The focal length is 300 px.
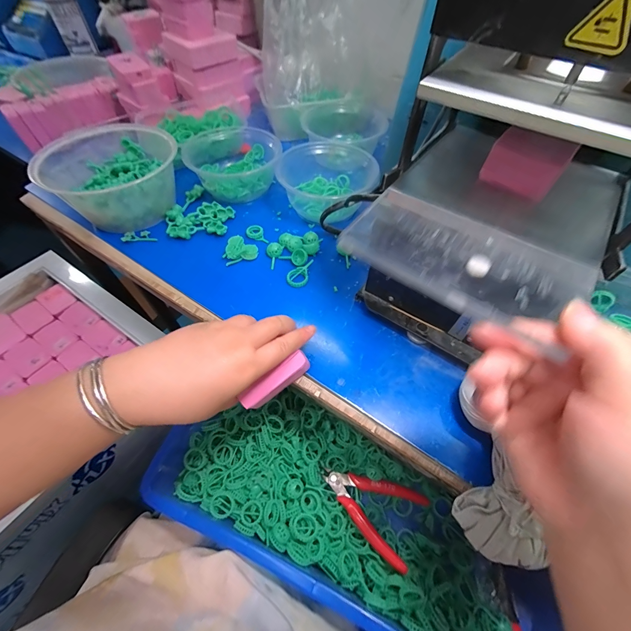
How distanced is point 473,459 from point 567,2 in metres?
0.28

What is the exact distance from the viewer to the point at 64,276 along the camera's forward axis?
1.17 m

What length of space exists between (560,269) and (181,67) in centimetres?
72.1

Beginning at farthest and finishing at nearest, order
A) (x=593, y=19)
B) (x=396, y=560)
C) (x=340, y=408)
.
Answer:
(x=396, y=560) → (x=340, y=408) → (x=593, y=19)

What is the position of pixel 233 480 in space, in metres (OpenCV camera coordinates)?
(-0.094, 0.190, 0.345)

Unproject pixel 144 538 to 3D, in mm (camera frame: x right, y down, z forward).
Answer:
(-199, 259, 348)

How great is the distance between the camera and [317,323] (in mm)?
331

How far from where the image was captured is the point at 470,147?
9.76 inches

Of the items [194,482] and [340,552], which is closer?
[340,552]

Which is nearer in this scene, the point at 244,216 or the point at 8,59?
the point at 244,216

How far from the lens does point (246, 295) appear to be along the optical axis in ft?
1.16

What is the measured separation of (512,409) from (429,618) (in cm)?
26.0

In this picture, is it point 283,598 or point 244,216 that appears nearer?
point 283,598

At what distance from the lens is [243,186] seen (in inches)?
17.43

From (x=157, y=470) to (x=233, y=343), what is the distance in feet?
0.71

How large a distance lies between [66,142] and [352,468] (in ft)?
1.85

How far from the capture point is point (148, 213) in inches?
15.72

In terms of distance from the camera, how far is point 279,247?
382 mm

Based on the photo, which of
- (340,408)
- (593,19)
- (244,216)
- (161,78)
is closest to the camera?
(593,19)

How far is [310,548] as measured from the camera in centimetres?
32.3

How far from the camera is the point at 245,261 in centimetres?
37.7

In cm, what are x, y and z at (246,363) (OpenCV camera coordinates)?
(-5.5, 3.9, 24.0)

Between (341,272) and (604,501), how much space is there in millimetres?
295
